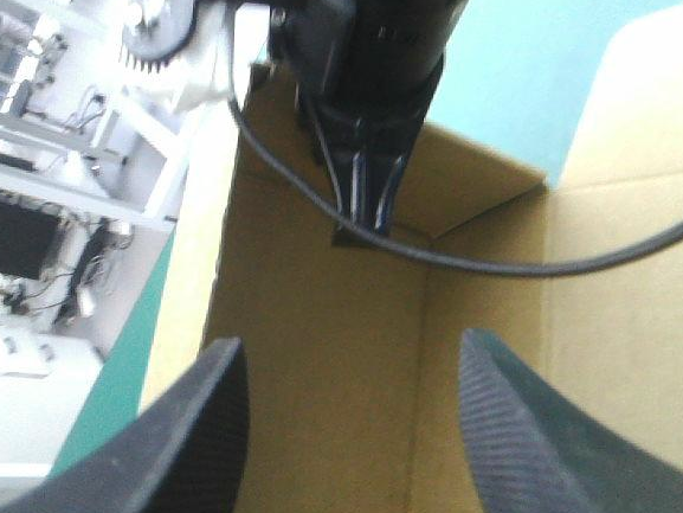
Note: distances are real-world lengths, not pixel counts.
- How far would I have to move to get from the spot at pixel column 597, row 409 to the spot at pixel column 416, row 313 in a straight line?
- My estimate is 0.137 meters.
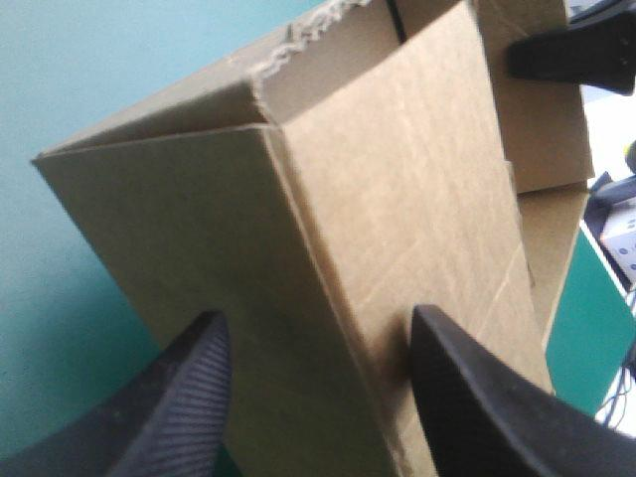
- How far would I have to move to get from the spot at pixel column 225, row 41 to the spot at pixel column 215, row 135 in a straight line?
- My estimate is 0.412 meters.
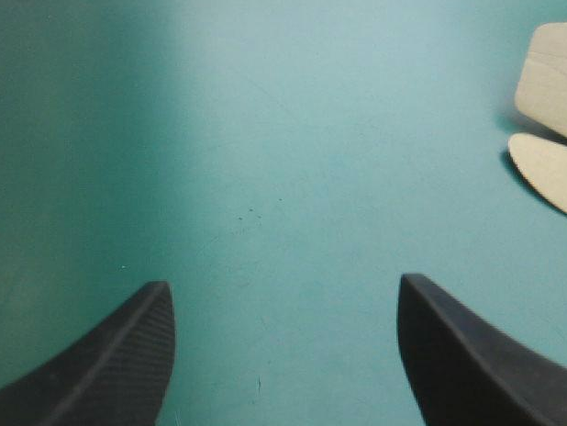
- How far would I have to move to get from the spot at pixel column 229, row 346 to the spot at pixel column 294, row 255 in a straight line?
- My estimate is 0.086 meters.
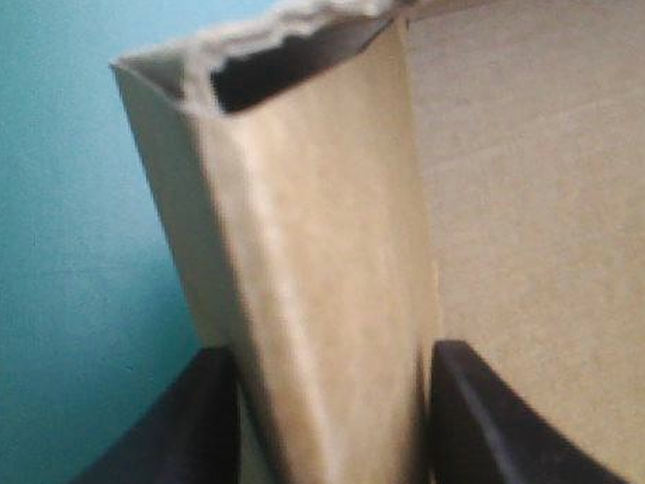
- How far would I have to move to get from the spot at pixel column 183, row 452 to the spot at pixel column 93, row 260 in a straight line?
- My estimate is 0.234 meters.
